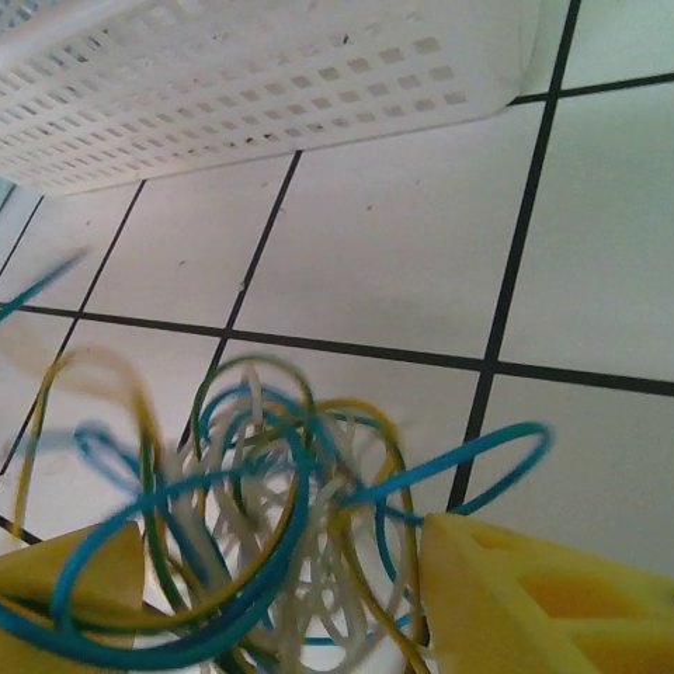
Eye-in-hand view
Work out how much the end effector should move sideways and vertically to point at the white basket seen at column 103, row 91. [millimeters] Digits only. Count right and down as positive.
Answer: [-63, -64]
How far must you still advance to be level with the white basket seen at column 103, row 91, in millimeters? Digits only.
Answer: 155
